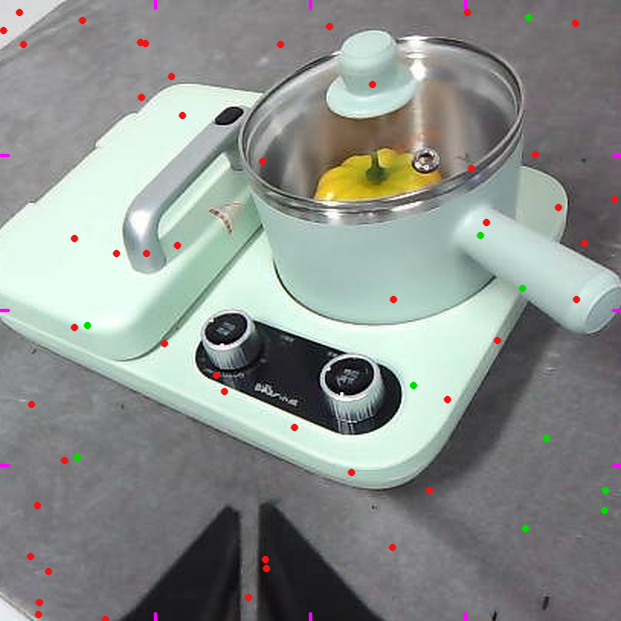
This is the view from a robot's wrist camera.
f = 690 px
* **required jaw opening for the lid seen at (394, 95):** 97mm
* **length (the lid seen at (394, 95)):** 152mm
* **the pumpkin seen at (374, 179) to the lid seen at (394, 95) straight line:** 50mm
